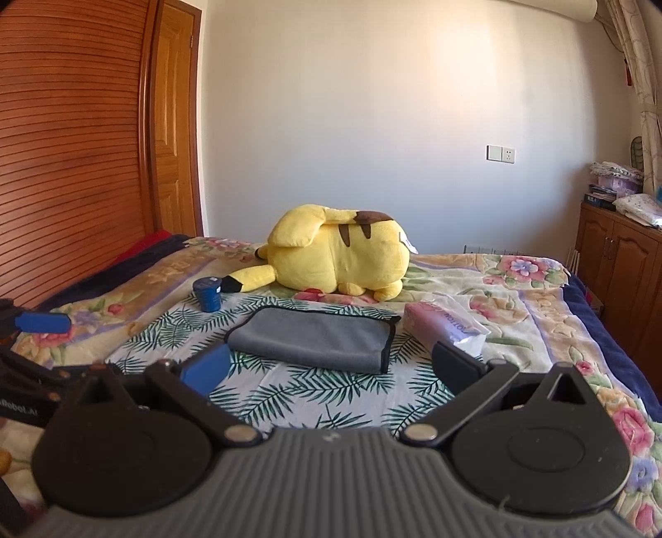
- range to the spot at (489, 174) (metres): 1.5
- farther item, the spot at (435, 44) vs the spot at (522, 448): spot at (435, 44)
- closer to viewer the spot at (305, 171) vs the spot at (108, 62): spot at (108, 62)
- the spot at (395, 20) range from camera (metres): 1.3
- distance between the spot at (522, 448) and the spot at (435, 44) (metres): 1.9
